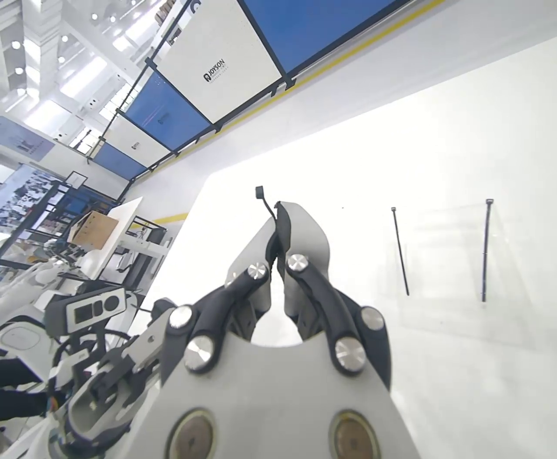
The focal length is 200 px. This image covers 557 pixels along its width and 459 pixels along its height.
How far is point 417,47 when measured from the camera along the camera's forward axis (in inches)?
54.39

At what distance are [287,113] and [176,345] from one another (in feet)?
7.308

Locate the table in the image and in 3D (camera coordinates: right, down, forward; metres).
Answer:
(435, 130), at (0.219, -0.130, 0.297)

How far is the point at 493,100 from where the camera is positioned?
0.269 meters

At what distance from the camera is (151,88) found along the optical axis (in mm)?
2451

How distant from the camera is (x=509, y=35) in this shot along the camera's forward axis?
1007 millimetres

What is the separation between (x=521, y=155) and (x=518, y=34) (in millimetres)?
1462

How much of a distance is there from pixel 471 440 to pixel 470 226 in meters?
0.189

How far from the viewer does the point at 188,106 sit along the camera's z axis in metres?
2.611

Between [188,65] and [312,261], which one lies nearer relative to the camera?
[312,261]

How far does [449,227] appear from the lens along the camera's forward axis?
0.231 meters

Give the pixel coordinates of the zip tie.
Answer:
(260, 191)

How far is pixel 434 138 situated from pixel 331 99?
167.2cm

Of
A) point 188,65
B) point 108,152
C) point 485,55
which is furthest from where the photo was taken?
point 108,152

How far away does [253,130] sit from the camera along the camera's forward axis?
224.5 cm

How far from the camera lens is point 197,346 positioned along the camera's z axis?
0.056 m

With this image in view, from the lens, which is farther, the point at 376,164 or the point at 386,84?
the point at 386,84

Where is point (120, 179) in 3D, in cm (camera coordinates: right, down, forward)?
(-368.6, -75.5, 415.6)

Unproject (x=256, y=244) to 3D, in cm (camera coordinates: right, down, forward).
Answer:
(-1.9, 1.6, 10.3)
